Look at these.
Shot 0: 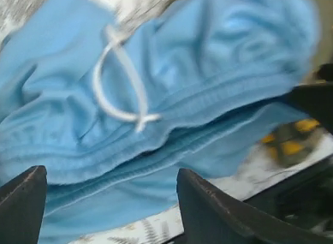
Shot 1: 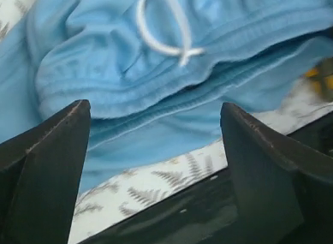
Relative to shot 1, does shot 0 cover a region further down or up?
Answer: Up.
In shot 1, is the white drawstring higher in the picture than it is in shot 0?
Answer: Yes.
